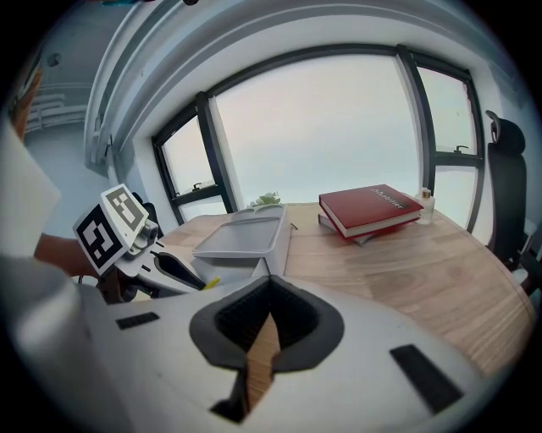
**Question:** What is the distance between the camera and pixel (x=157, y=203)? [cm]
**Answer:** 118.3 cm

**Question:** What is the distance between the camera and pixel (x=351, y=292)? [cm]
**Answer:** 17.3 cm

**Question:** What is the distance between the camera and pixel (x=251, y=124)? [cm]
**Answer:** 83.8 cm

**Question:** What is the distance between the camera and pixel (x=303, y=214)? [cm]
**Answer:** 51.5 cm

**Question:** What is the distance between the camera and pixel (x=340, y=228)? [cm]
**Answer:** 26.5 cm

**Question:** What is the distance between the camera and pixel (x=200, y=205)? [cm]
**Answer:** 127.3 cm

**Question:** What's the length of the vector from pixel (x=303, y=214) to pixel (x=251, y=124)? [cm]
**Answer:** 80.6 cm

